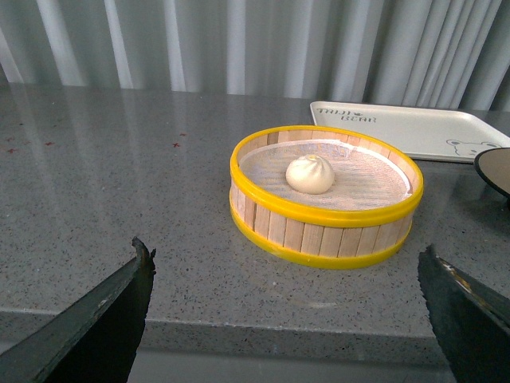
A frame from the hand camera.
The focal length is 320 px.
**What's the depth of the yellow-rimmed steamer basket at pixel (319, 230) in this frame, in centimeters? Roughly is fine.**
29 centimeters

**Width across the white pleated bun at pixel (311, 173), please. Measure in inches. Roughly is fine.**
2 inches

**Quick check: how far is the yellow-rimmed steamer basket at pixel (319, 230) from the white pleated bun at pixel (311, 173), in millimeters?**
94 millimeters

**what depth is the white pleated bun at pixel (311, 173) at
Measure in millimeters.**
368 millimeters

